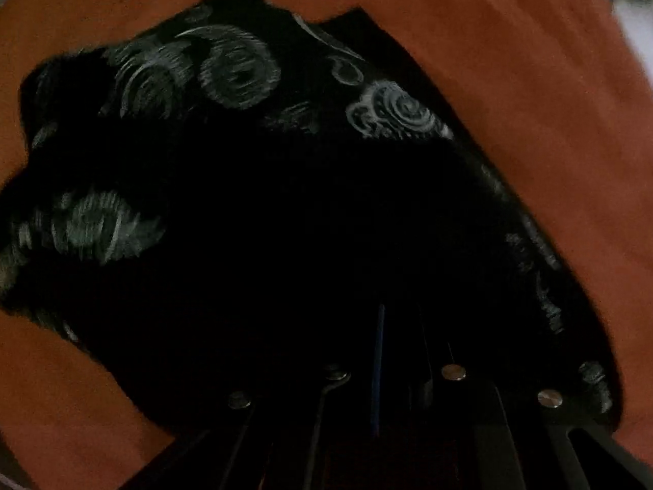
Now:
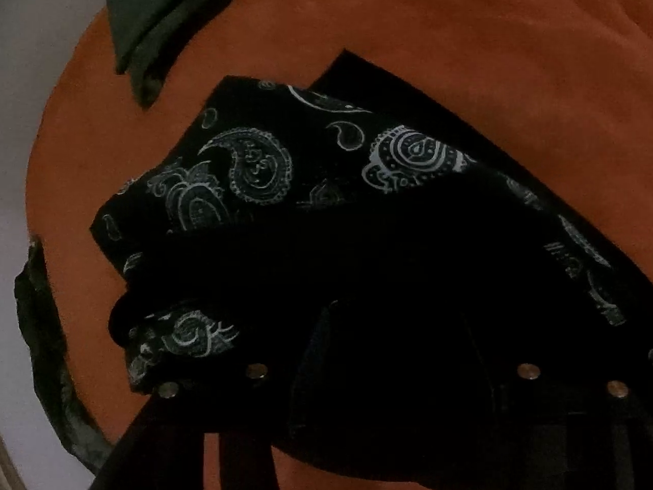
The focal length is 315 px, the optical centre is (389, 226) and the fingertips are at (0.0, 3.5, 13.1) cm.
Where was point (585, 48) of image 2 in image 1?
[565, 87]
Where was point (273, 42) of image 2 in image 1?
out of view
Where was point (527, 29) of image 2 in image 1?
[522, 55]
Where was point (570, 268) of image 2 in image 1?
[523, 264]
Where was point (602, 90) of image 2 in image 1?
[569, 125]
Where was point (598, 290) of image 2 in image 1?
[545, 292]
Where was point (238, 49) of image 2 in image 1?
out of view
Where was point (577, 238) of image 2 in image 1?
[534, 237]
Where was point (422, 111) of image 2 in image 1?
[414, 83]
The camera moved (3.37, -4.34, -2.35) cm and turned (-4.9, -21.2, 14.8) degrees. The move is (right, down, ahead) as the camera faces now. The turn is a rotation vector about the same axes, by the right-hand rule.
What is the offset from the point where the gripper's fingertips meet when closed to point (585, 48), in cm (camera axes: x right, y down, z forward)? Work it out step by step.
Match in image 1: (565, 87)
Lens distortion: too large to triangulate
Depth by eye ≈ 16.0 cm
Right of the camera ≈ 13.6 cm
Down from the camera ≈ -12.4 cm
Offset = (right, down, depth) - fingertips = (13.6, -12.4, 16.0) - (0.0, 3.5, 13.1) = (13.6, -15.9, 2.9) cm
Between the fingers? no
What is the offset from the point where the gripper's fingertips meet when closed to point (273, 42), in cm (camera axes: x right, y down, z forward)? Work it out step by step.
Match in image 1: out of view, so can't triangulate
Depth by eye ≈ 21.1 cm
Right of the camera ≈ -9.4 cm
Down from the camera ≈ -14.9 cm
Offset = (right, down, depth) - fingertips = (-9.4, -14.9, 21.1) - (0.0, 3.5, 13.1) = (-9.4, -18.4, 8.0) cm
Between the fingers? no
